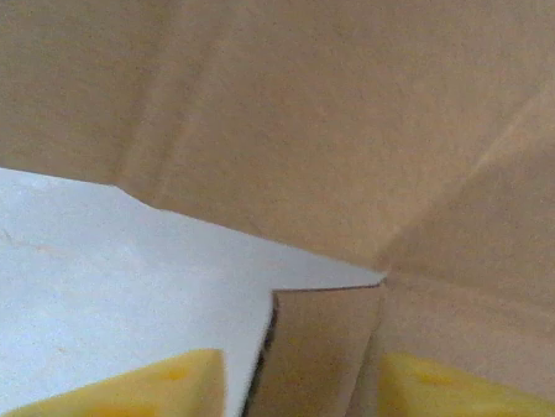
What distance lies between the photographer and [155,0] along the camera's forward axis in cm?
6.3

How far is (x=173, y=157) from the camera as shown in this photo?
0.268 feet

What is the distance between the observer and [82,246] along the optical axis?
205 millimetres

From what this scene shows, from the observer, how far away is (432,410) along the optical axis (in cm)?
6.8

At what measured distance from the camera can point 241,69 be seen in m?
0.072

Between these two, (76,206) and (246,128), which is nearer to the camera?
(246,128)

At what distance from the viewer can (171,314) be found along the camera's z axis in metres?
0.204

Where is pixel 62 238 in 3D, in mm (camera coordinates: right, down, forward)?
(-90, 12, 205)

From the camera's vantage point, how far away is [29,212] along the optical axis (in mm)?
206

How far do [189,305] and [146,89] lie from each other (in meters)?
0.146

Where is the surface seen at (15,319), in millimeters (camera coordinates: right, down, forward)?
(-105, 45, 199)

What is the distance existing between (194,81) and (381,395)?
6.7cm

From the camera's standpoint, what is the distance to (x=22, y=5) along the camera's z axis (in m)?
0.059

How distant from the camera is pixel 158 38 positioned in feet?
0.219

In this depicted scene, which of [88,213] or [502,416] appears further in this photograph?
[88,213]

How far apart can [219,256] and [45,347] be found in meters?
0.078

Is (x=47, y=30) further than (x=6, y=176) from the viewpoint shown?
No

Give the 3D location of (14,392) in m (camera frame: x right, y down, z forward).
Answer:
(-0.103, 0.072, 0.194)

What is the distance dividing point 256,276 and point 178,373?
128 mm

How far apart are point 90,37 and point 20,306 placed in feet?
0.554

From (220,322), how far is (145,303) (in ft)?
0.105
